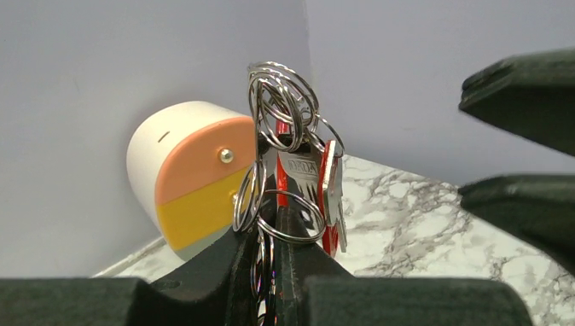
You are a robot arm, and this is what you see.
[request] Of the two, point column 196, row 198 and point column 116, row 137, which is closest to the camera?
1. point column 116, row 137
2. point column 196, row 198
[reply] 2.
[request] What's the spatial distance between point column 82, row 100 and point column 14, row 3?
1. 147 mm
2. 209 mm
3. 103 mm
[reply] 1.
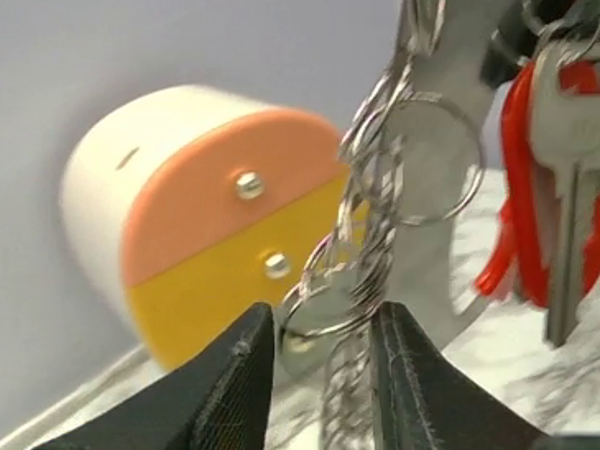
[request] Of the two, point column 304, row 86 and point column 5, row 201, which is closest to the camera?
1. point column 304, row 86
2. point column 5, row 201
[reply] 2.
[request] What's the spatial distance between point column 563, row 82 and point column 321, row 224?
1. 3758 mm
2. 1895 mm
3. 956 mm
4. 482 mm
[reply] 4.
